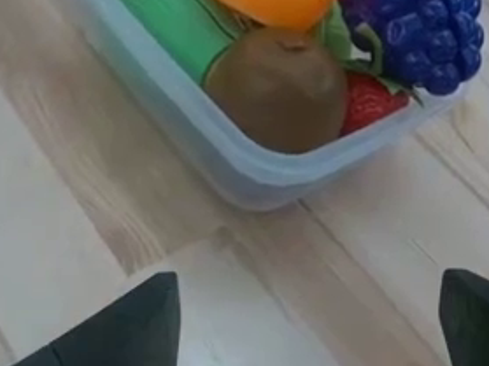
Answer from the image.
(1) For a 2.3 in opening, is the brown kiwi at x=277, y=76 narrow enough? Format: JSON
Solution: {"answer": true}
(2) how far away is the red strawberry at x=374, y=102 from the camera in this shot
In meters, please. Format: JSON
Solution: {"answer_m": 0.209}
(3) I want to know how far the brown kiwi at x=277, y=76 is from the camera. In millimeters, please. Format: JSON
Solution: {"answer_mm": 185}
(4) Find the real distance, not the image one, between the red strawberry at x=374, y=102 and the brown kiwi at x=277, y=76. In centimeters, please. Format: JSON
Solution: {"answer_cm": 4.3}
